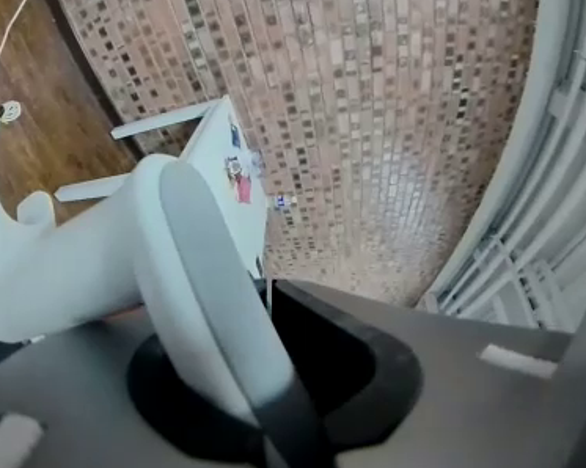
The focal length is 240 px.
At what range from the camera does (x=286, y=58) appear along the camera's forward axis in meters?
0.82

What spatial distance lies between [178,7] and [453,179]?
73.00 inches

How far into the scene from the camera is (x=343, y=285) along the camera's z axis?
2761mm

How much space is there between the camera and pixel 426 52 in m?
0.79

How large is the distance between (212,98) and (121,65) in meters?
0.50

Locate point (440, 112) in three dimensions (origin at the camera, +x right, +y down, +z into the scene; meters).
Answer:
(0.792, -0.583, 1.037)

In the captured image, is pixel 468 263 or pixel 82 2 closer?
pixel 82 2

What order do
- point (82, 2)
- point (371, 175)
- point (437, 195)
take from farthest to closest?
point (437, 195) > point (371, 175) > point (82, 2)

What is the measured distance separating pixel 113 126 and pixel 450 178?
2135mm

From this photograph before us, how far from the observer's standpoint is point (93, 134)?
0.91 m

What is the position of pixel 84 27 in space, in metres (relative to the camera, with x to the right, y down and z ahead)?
(-0.970, -0.888, 0.567)

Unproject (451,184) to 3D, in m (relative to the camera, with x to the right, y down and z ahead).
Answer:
(1.098, -0.284, 1.484)

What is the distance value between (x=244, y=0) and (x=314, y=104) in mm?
558

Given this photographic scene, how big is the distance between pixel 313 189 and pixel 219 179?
75.0cm

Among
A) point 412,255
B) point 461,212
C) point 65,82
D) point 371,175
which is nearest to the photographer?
point 65,82

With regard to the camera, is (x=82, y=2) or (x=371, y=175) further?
(x=371, y=175)

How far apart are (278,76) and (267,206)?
84.5 centimetres

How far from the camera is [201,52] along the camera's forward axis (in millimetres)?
767

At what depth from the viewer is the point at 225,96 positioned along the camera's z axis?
36.54 inches

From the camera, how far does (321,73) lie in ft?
2.87

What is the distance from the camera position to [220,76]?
865 mm

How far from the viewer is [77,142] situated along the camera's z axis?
0.83 meters

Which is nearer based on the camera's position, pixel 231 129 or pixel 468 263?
pixel 231 129
